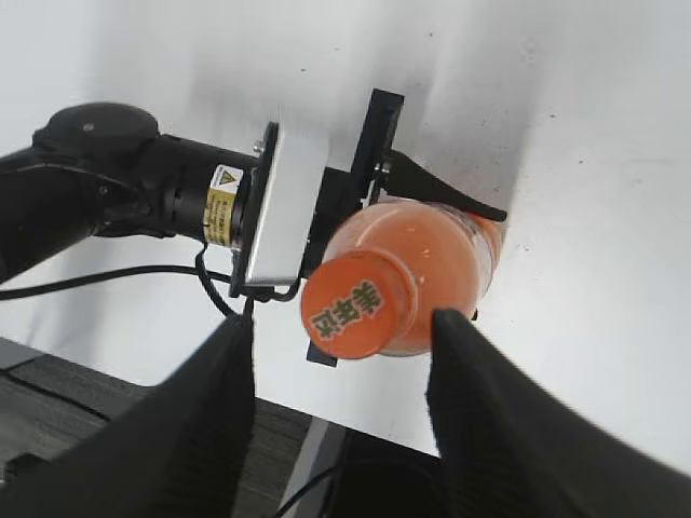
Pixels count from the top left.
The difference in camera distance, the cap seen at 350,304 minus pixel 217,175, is -5.8in.
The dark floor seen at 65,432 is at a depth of 63.0in.
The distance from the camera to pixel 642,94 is 12.8in.
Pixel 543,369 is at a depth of 14.5in.
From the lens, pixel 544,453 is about 2.7in away.
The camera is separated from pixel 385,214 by 7.3in.
